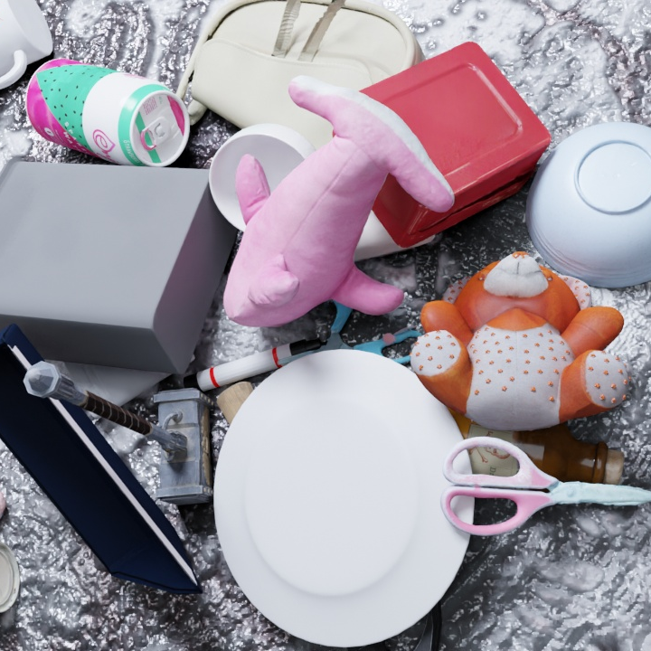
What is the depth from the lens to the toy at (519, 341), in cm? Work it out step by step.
Edges: (411, 365), (625, 365)
Actual size across the line of sight ≈ 17.3 cm
Size in the image = 625 − 411 = 214 px
Focal length ≈ 830 px
Distance from the camera = focal length × actual size ÷ size in the image = 830 × 17.3 ÷ 214 = 67.1 cm
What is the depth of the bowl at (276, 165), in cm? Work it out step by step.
Edges: (296, 131), (223, 216)
Actual size across the line of sight ≈ 10.3 cm
Size in the image = √((296 − 223)² + (216 − 131)²) = 112 px
Distance from the camera = focal length × actual size ÷ size in the image = 830 × 10.3 ÷ 112 = 76.3 cm
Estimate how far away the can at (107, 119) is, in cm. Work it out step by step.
Edges: (27, 94), (187, 134)
Actual size across the line of sight ≈ 16.7 cm
Size in the image = √((187 − 27)² + (134 − 94)²) = 165 px
Distance from the camera = focal length × actual size ÷ size in the image = 830 × 16.7 ÷ 165 = 84.0 cm
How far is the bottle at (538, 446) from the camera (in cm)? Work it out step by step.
Edges: (461, 434), (623, 455)
Actual size across the line of sight ≈ 13.4 cm
Size in the image = √((623 − 461)² + (455 − 434)²) = 163 px
Distance from the camera = focal length × actual size ÷ size in the image = 830 × 13.4 ÷ 163 = 68.2 cm
